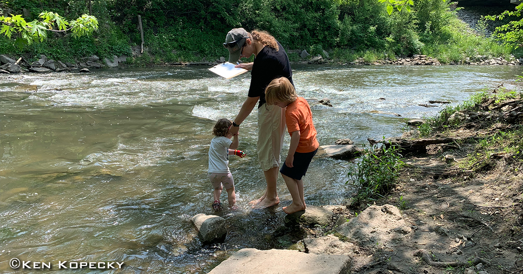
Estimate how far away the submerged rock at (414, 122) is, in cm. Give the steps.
Edge pixels: (407, 122), (423, 122)
Real size ≈ 33.7 cm
Size in pixels = 423 − 407 = 16 px
Focal length ≈ 350 px
Depth = focal length × real size / size in pixels = 350 × 33.7 / 16 = 737.2 cm
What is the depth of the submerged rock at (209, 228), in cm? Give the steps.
Edge pixels: (191, 219), (224, 219)
Real size ≈ 31.4 cm
Size in pixels = 224 − 191 = 33 px
Depth = focal length × real size / size in pixels = 350 × 31.4 / 33 = 333.0 cm
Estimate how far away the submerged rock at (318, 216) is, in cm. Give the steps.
Edge pixels: (300, 216), (332, 219)
Real size ≈ 33.0 cm
Size in pixels = √((332 − 300)² + (219 − 216)²) = 32 px
Depth = focal length × real size / size in pixels = 350 × 33.0 / 32 = 360.9 cm
